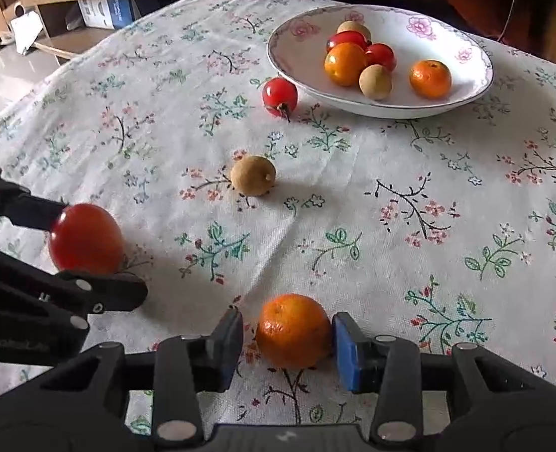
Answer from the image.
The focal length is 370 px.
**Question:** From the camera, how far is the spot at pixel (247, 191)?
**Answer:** about 21.8 centimeters

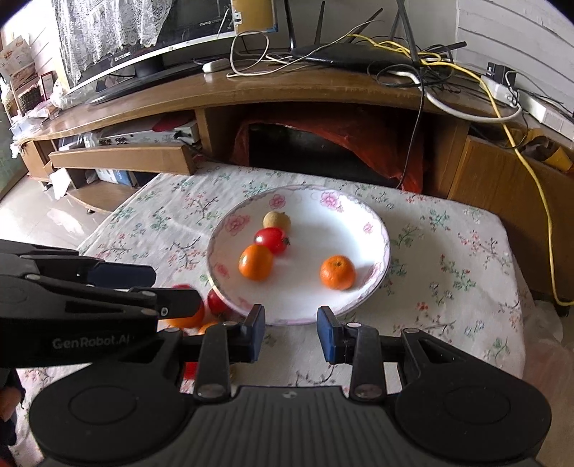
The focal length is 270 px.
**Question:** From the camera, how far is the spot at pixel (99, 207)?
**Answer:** about 64.6 centimeters

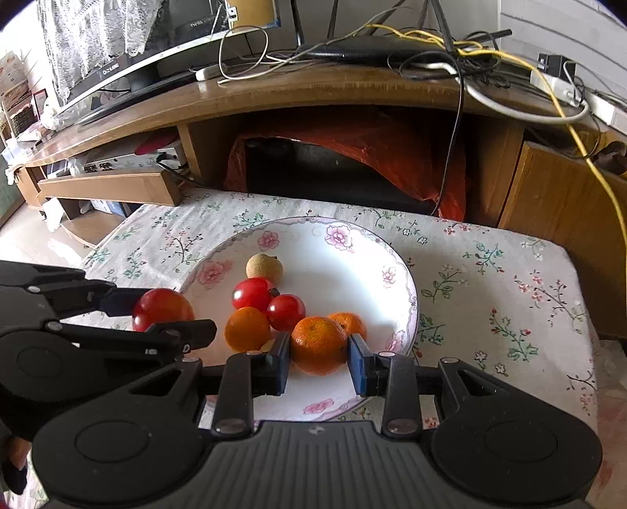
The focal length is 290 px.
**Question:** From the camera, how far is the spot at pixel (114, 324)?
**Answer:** about 23.8 centimeters

